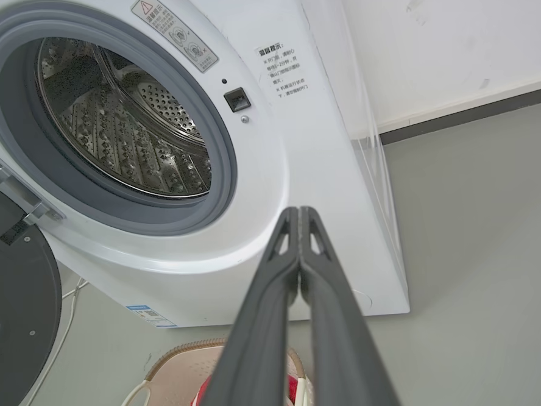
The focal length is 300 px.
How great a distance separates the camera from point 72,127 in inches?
21.56

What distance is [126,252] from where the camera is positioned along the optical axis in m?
0.58

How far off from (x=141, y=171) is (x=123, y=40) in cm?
46.4

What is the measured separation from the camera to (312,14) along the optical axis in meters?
0.26

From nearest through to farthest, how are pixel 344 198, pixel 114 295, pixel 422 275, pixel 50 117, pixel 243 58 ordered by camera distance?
1. pixel 243 58
2. pixel 344 198
3. pixel 50 117
4. pixel 422 275
5. pixel 114 295

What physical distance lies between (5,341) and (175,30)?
1.718 ft

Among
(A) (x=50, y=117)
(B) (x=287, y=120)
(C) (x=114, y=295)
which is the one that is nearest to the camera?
(B) (x=287, y=120)

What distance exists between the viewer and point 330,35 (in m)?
0.35

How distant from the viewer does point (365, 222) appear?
0.38 metres

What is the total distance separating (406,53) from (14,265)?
3.104 ft

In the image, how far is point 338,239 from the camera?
1.349 ft

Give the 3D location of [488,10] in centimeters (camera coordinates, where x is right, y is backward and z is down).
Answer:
(51.4, -64.3, -45.6)

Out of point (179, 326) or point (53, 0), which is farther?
point (179, 326)

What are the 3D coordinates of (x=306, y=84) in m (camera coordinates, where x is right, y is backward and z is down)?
(0.033, -0.272, -0.110)

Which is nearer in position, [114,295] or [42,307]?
[42,307]

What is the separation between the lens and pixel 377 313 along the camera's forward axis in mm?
538

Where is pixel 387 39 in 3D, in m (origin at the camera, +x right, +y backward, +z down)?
(0.303, -0.746, -0.426)

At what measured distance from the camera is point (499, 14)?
64.3 cm

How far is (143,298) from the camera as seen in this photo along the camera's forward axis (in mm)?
664

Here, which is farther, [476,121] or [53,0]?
[476,121]

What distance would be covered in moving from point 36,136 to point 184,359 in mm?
444

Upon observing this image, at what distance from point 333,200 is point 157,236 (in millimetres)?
320

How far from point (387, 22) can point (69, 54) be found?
27.62 inches
